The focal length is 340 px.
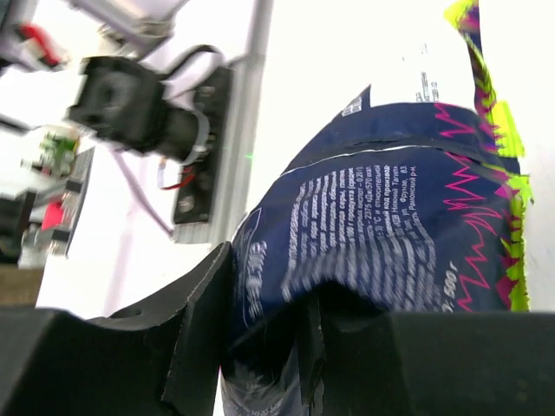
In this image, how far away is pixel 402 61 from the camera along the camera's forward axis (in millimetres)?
124

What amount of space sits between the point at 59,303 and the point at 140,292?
0.33 m

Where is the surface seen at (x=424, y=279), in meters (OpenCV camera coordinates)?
(0.036, 0.016, 0.083)

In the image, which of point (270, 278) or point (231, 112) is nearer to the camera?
point (270, 278)

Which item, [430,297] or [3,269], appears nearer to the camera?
[430,297]

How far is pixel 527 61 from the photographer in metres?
0.21

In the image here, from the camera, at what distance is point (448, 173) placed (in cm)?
10.1

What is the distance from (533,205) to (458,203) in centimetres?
12.7

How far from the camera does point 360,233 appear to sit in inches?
3.47

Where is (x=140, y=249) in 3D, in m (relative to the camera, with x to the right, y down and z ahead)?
(-0.195, 0.051, 0.482)

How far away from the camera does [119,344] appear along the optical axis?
4.4 cm

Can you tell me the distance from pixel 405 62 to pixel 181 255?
1.121 ft

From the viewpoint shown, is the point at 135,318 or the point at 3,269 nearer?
the point at 135,318

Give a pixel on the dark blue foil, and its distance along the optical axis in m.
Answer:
(390,217), 0.091 m

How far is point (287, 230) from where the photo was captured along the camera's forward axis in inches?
3.74

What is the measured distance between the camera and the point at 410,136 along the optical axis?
109mm

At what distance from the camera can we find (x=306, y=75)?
0.34 m

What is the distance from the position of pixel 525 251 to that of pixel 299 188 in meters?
0.15
